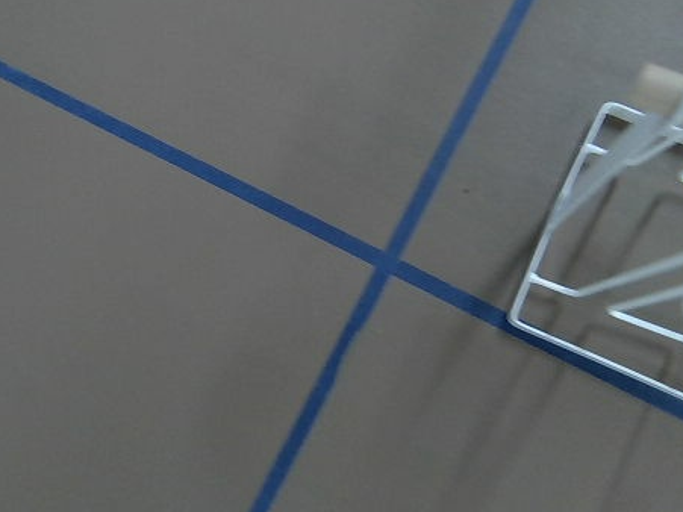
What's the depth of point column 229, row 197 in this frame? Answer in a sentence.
That's 41.3 cm.

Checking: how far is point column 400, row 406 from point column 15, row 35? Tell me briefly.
33.6 cm

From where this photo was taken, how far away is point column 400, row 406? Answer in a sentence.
That's 38.7 cm.

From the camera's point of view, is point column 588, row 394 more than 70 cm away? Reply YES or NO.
NO

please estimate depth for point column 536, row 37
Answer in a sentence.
It's about 41.2 cm away.

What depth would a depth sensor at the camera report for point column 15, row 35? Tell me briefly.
Around 44.1 cm.

